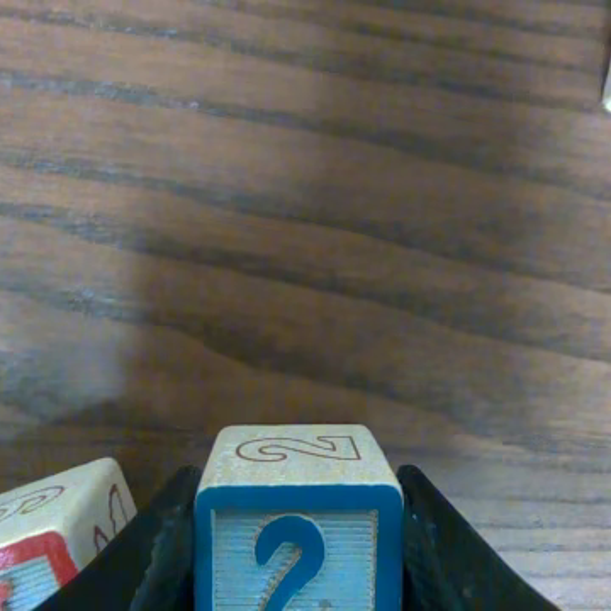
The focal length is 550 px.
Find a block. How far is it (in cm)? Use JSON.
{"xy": [297, 501], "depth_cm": 7.6}
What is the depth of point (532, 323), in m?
0.110
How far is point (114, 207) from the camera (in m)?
0.103
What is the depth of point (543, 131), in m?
0.108
